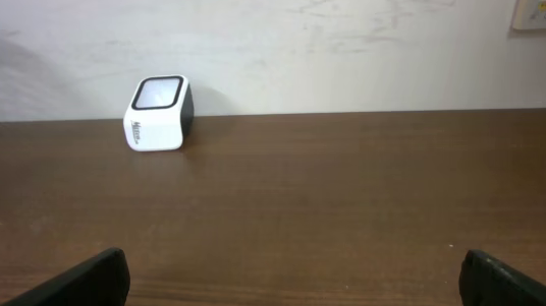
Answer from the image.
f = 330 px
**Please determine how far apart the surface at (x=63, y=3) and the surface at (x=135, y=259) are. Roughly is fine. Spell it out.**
forty-nine centimetres

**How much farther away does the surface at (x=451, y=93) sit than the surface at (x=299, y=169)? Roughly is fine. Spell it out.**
twelve centimetres

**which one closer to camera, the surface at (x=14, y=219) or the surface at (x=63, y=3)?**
the surface at (x=14, y=219)

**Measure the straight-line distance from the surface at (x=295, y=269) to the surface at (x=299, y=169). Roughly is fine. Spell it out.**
eighteen centimetres

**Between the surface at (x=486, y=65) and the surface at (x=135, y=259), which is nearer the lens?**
the surface at (x=135, y=259)

